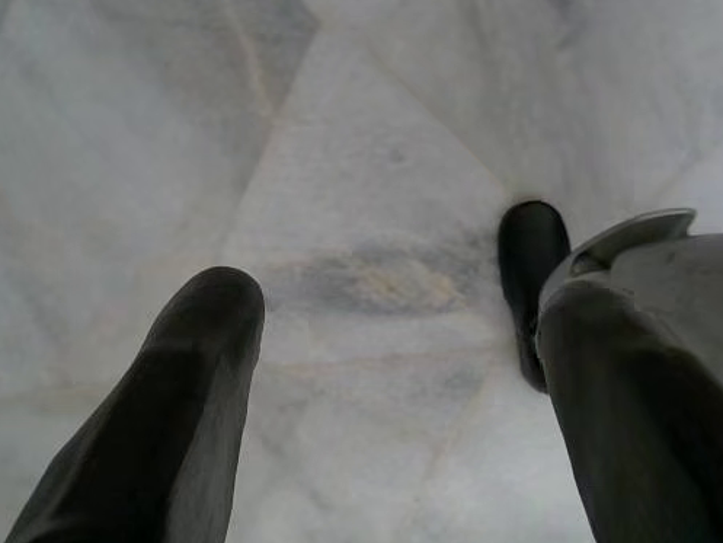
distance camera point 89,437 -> approx. 61 millimetres
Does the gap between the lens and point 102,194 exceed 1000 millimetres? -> no
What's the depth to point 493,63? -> approx. 570 millimetres
